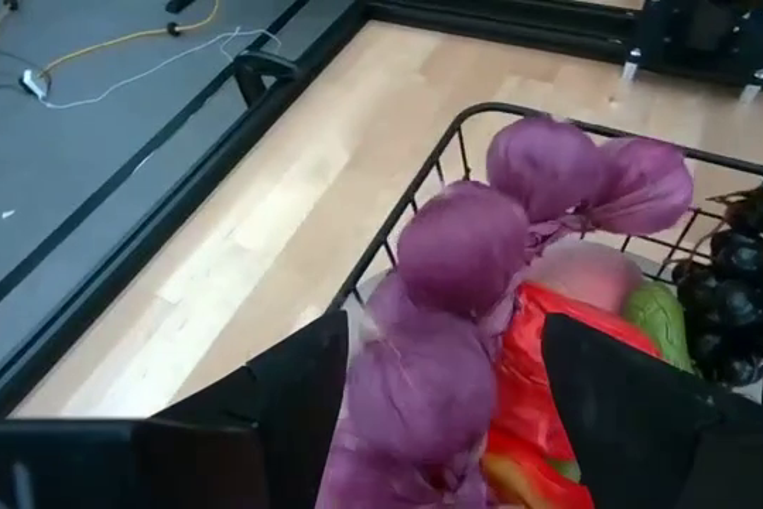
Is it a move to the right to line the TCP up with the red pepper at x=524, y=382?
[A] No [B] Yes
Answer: B
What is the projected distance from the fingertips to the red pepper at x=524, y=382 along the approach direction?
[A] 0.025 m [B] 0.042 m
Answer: B
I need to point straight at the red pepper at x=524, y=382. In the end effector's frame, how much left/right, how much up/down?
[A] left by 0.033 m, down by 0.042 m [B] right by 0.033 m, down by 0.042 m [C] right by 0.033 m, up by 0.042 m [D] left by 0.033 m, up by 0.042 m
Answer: B
